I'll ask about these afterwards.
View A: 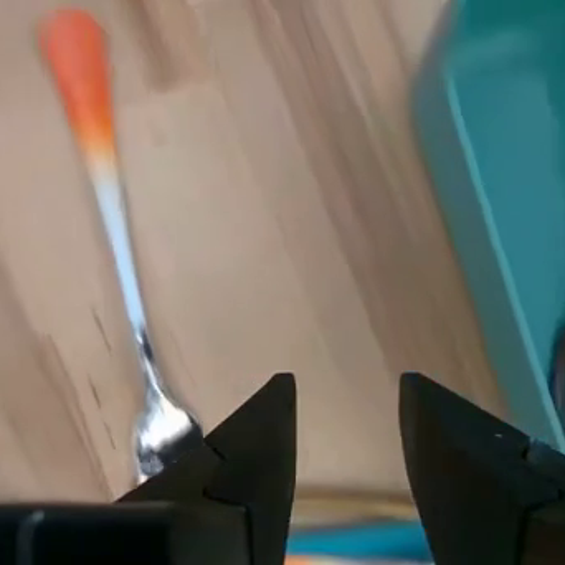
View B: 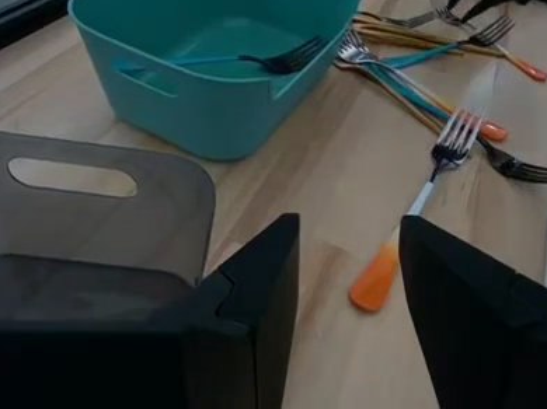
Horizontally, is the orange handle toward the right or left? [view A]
left

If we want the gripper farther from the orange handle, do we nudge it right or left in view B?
left

